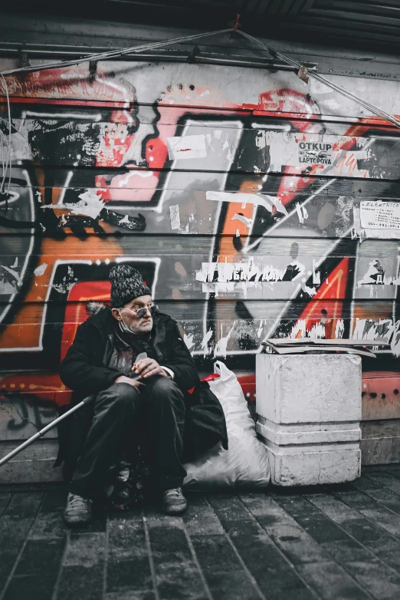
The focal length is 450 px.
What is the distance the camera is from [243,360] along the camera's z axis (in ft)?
11.0

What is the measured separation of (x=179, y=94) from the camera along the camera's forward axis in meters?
3.28

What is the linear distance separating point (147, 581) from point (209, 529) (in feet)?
1.78

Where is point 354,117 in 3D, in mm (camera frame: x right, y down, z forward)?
(1216, -1440, 3559)

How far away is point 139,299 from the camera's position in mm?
2738

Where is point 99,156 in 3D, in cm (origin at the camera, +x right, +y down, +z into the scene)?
(-71, -101, 319)

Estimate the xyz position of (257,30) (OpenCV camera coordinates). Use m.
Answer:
(0.42, -1.99, 3.34)

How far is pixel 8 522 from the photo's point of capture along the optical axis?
238cm

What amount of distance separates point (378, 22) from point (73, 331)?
3.14 meters

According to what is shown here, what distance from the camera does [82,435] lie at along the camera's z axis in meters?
2.56

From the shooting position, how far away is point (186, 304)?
3.30m

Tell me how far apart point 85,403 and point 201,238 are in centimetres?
145

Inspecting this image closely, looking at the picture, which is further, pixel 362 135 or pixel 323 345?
pixel 362 135

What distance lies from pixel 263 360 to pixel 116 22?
2.56 metres

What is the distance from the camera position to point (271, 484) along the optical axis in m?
2.87

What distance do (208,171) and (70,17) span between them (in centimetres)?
140

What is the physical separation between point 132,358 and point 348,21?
286cm

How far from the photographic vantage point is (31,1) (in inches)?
118

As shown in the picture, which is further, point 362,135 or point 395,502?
point 362,135

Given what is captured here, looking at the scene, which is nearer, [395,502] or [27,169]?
[395,502]

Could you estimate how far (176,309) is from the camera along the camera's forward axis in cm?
329
